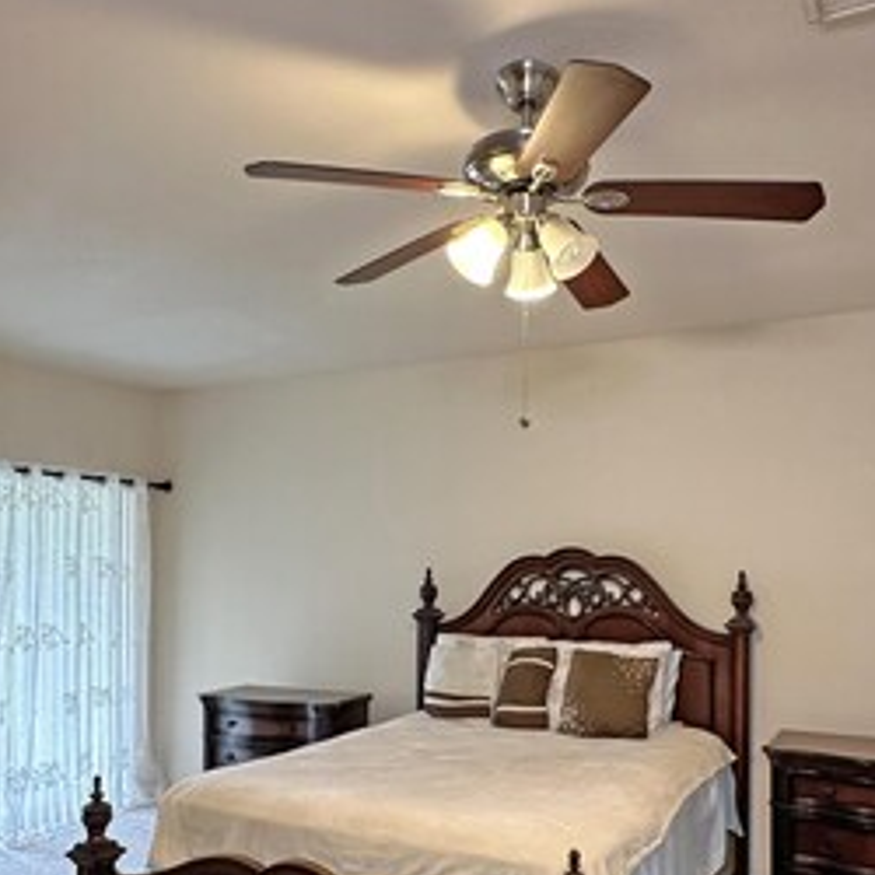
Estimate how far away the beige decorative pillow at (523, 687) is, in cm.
408.4
